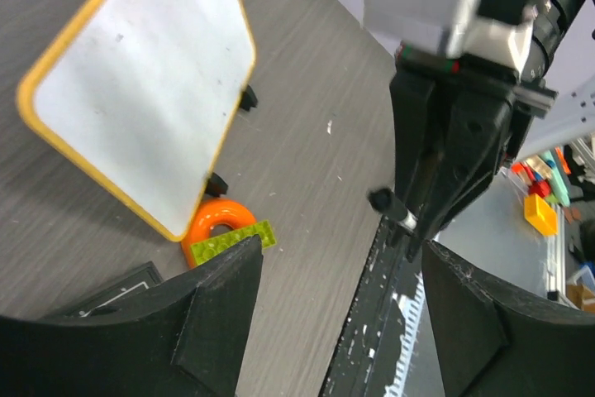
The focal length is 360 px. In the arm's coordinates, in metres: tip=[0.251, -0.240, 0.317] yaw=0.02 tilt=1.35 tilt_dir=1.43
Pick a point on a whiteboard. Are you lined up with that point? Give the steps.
Whiteboard: at (130, 88)
Going straight down, the gripper lands at: (180, 315)
Gap right in the image: about -0.095 m
Gap up in the image: about 0.150 m
Image right, in the arm's axes = (cos(yaw), sin(yaw)) = (cos(0.02), sin(0.02)) = (1.000, 0.020)
Image up, in the arm's axes = (-sin(yaw), cos(yaw)) = (-0.020, 1.000)
Move = gap right * image right + gap up * image up = -0.095 * (1.000, 0.020) + 0.150 * (-0.020, 1.000) = (-0.098, 0.148) m
Target = tip + move = (0.251, -0.240) + (-0.098, 0.148) = (0.153, -0.092) m
Length of the move = sqrt((-0.098)^2 + 0.148^2) = 0.178 m
Lined up (within 0.02 m)? 0.178 >= 0.02, so no
